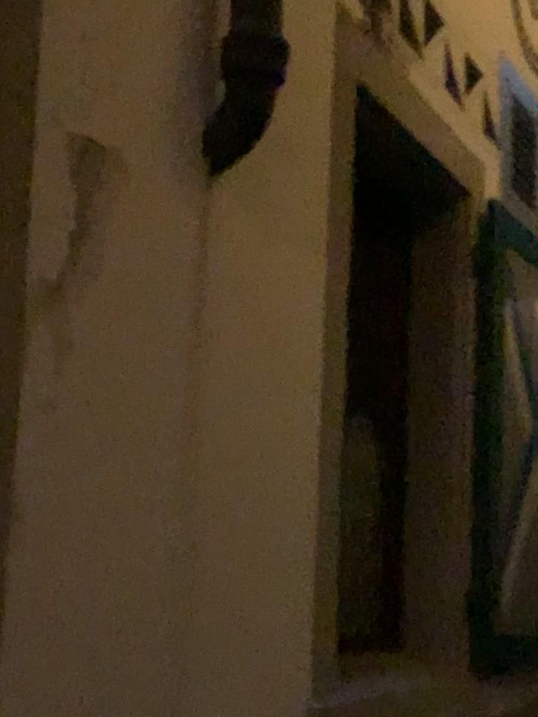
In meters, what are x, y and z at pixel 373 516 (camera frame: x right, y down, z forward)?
(0.34, 0.51, 3.94)

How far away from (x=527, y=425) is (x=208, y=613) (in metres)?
2.07

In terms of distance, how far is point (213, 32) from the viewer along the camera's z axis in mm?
2379

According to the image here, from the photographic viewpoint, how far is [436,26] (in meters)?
3.76

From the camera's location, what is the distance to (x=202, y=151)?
7.78 ft

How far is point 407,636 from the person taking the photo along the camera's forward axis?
3.75m

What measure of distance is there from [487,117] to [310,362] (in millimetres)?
1717

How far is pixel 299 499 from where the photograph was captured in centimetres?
272

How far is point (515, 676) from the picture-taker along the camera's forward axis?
161 inches

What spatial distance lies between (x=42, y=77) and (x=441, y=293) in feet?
7.05

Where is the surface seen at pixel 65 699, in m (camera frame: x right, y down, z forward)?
(-0.33, 0.55, 1.95)

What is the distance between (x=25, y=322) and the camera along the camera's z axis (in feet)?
6.30

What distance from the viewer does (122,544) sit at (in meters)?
2.11

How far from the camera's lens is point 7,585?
6.06 feet

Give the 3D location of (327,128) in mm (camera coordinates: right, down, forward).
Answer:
(139, -536, 2932)
